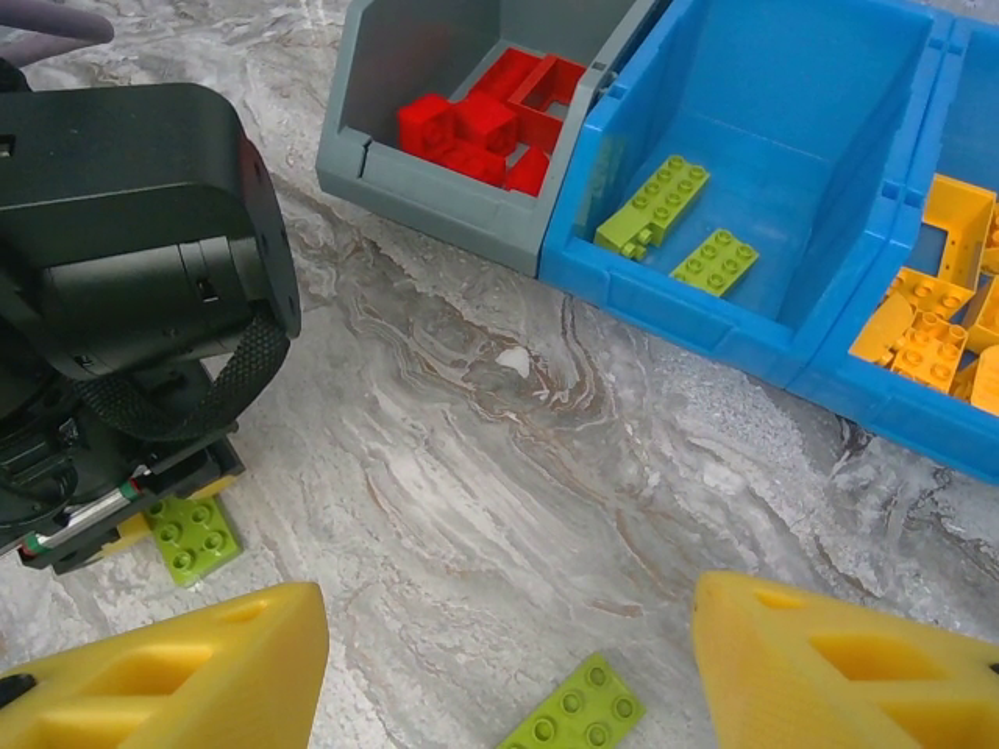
> If a pan meant to centre the green lego at (x=195, y=539) went the wrong way, which edge of the view would the green lego at (x=195, y=539) drift toward, left or right?
a. right b. left
b.
> Suppose a bug flipped the camera feed horizontally. Would the green lego at (x=195, y=539) then show up to the left or right of the orange lego at (x=882, y=336)?
a. left b. right
b.
